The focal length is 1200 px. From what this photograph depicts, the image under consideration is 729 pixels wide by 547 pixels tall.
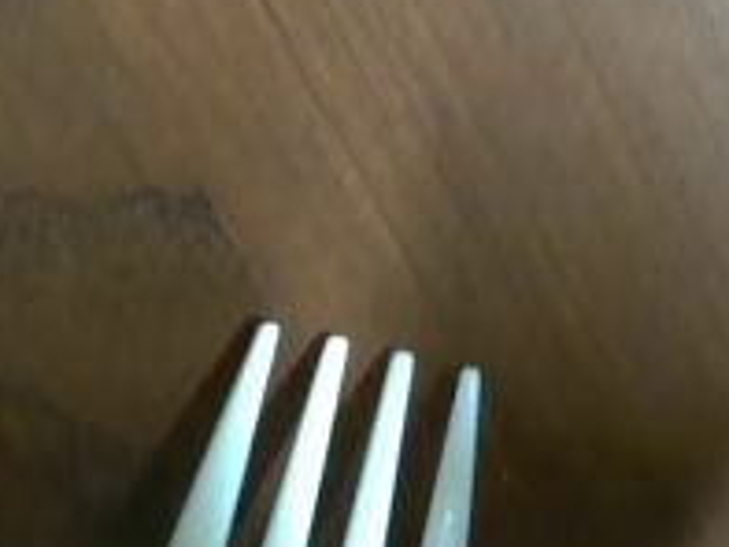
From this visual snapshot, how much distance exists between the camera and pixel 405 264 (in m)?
0.092

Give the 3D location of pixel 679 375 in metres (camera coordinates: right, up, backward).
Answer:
(0.025, -0.008, -0.094)

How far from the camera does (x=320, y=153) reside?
0.089 metres

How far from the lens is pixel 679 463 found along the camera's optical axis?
0.318 ft

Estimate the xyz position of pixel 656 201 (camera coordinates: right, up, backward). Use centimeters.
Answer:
(2.2, 0.5, -8.8)

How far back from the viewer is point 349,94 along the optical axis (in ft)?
0.284

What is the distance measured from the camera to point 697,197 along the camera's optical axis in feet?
0.287

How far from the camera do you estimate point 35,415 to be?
0.327 feet

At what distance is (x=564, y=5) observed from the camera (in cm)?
8.3

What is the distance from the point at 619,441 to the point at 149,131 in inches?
1.73

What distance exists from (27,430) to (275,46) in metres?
0.038

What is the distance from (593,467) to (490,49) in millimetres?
35

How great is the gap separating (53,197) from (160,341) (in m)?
0.014

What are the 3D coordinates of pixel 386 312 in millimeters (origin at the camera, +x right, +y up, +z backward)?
(2, -3, -93)

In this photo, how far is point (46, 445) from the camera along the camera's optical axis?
3.97 inches

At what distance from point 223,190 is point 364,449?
0.92 inches

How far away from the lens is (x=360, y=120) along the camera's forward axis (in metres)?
0.087
